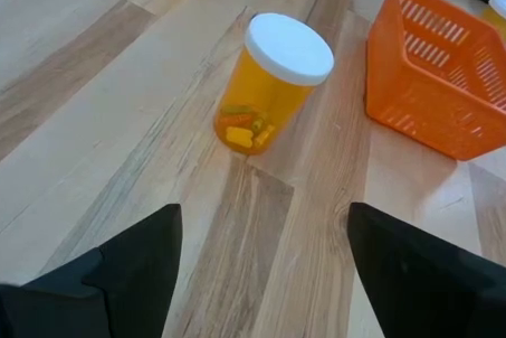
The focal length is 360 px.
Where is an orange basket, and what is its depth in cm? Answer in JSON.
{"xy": [448, 93], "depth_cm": 23.5}
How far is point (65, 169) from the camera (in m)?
0.168
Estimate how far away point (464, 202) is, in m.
0.259
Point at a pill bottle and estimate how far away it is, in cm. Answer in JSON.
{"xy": [284, 65], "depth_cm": 16.0}
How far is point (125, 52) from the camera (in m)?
0.228
